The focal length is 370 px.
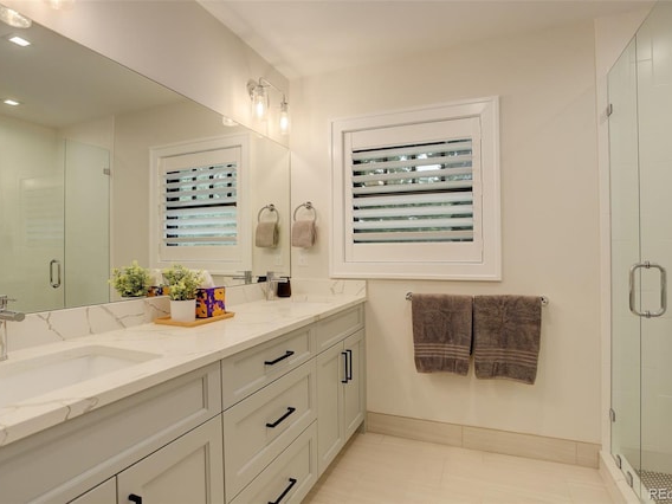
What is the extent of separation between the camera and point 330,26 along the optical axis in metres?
2.09

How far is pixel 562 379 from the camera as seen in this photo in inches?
81.7

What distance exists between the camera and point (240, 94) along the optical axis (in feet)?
7.35

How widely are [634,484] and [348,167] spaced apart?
2.26 meters

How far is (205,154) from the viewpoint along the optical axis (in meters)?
2.00

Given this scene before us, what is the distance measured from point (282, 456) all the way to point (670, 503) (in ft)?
5.35

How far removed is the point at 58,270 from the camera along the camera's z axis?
1.31 metres

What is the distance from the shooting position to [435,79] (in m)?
2.33

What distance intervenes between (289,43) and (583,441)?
285 centimetres

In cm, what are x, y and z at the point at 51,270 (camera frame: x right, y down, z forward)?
(-95, 6, 129)

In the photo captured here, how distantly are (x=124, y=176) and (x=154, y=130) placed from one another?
0.90ft

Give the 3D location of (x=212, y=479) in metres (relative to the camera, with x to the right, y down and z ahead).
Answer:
(-0.37, 0.68, 1.13)

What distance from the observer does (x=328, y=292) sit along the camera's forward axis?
257 centimetres

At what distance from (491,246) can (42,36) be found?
2.22 metres

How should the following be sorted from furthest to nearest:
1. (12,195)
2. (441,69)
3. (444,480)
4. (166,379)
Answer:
1. (441,69)
2. (444,480)
3. (12,195)
4. (166,379)

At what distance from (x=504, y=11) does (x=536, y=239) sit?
1242mm

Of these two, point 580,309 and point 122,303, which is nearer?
point 122,303

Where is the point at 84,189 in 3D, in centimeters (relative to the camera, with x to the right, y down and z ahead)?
(-90, -22, 138)

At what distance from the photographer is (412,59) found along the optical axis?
2386 millimetres

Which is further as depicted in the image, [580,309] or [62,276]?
[580,309]

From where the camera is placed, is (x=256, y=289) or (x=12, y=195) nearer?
(x=12, y=195)

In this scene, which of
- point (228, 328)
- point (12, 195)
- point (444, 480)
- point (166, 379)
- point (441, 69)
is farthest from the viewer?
point (441, 69)

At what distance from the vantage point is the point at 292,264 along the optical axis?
2.70m
